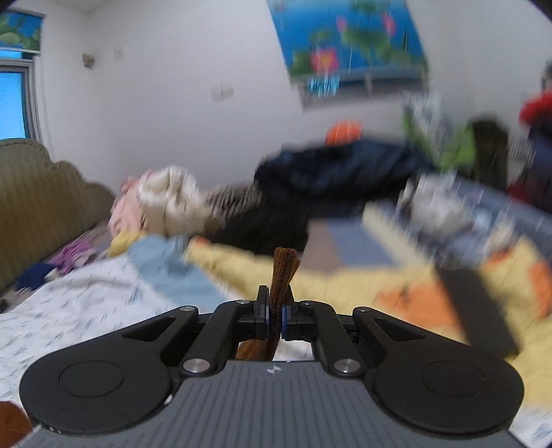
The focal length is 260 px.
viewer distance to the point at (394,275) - 30.9 cm.
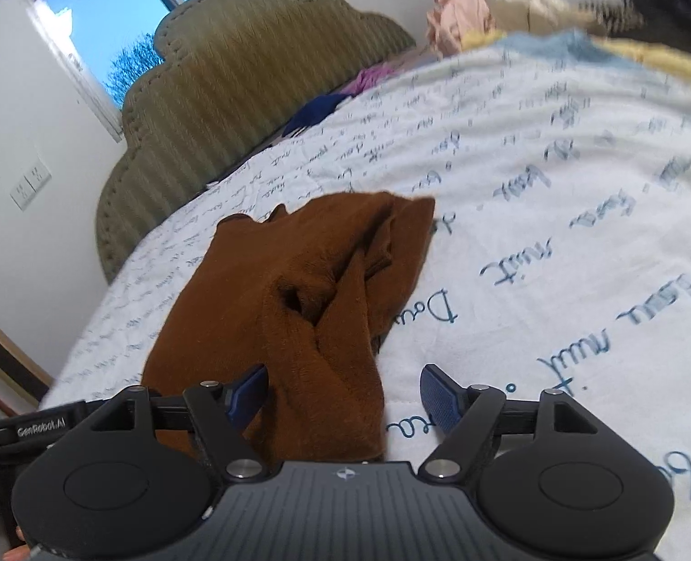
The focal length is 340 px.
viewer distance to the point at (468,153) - 25.9 cm.
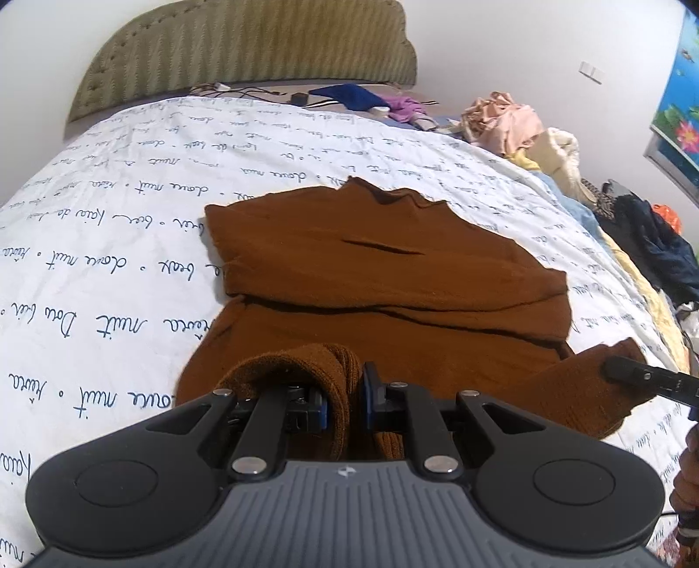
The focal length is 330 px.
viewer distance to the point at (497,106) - 101.1 cm.
